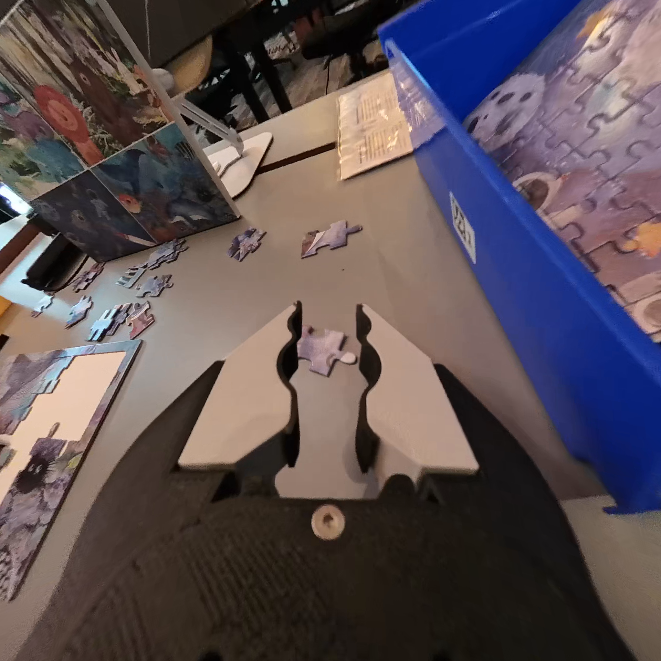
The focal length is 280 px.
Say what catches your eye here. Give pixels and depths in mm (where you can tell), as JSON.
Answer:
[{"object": "standing picture panel", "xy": [107, 160], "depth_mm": 329}, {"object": "board", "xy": [71, 393], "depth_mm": 305}, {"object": "blue bin", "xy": [518, 286]}]

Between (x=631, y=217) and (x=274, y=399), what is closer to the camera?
(x=274, y=399)

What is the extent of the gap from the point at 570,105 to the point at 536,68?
55mm

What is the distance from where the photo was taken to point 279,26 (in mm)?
1284

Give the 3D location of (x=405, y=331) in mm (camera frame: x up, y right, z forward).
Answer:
(-1, 51, 188)

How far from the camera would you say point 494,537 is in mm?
48

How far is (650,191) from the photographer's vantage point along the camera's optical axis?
126mm

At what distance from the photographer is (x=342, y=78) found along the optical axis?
237.0cm

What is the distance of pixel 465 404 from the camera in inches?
3.10

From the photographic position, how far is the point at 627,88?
14.5cm

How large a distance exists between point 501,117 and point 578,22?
0.194 feet

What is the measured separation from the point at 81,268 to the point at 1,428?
272 mm

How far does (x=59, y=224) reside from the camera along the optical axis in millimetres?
417

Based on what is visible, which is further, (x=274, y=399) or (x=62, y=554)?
(x=62, y=554)

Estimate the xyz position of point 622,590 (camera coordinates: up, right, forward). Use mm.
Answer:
(-95, 107, 101)

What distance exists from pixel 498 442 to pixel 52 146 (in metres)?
0.511

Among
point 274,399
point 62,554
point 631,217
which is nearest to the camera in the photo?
point 274,399

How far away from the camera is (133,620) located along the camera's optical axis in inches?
1.56
